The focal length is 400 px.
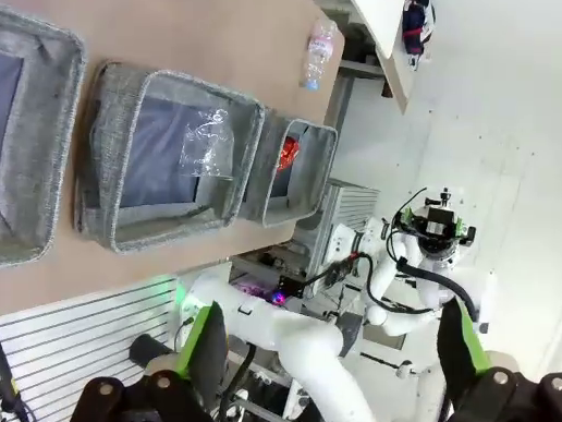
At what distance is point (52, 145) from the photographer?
341 millimetres

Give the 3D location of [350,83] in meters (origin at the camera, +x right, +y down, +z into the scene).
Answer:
(0.651, -1.224, 3.619)

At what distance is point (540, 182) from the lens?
2928 millimetres

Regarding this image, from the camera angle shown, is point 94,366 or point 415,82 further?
point 415,82

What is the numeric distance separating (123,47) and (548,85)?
141.06 inches

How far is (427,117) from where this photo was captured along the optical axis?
11.006 ft

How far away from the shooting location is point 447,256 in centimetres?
75.6

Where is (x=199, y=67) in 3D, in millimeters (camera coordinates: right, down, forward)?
(-128, -221, 578)

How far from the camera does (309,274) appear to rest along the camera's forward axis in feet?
6.722

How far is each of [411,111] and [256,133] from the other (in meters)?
3.136

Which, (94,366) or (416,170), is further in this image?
(416,170)

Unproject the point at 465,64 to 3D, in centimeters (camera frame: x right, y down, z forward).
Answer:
(165.3, -133.0, 314.1)

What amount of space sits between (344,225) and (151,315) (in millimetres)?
1482

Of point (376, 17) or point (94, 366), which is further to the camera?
point (376, 17)

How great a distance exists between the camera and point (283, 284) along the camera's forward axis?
6.923 feet

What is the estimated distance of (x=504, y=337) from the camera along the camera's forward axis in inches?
123.81

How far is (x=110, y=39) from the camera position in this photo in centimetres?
41.9

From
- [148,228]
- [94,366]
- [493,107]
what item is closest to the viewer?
[148,228]

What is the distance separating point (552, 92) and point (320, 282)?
8.780ft

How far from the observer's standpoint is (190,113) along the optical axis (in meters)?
0.588

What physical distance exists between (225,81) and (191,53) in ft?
0.347

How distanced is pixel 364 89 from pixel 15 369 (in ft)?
11.788

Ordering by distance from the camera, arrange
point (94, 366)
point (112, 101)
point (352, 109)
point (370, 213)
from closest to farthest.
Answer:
point (112, 101)
point (94, 366)
point (370, 213)
point (352, 109)
